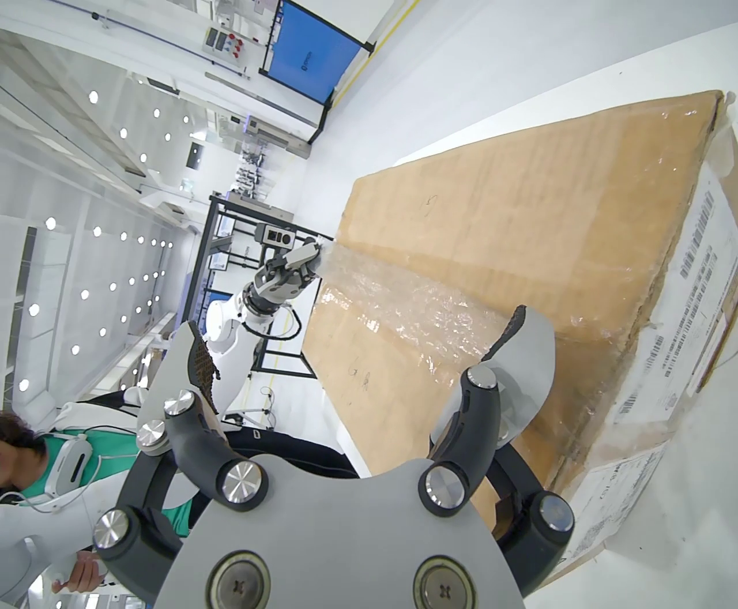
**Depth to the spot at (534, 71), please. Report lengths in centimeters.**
104.2 cm

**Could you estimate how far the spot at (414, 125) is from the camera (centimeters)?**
188.8 cm

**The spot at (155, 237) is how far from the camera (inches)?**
215.1 in

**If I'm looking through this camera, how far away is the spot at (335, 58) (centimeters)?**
339.8 cm

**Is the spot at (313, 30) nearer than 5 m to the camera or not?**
yes

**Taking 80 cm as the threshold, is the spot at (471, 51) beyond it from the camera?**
yes

